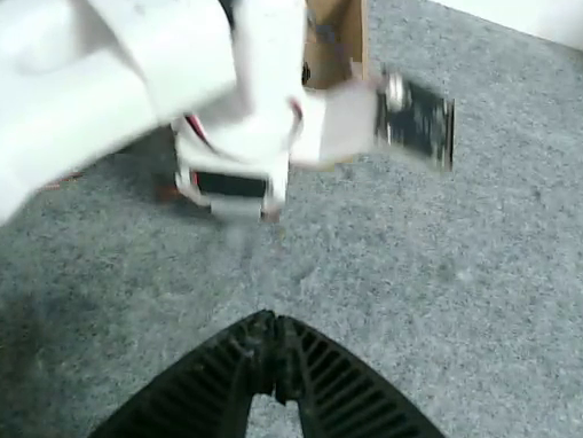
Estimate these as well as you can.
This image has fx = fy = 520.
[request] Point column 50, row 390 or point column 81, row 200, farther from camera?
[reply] point column 81, row 200
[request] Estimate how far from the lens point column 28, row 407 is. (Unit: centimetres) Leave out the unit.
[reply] 23.8
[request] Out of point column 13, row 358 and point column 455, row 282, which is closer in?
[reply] point column 13, row 358
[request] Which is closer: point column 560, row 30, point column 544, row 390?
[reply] point column 544, row 390
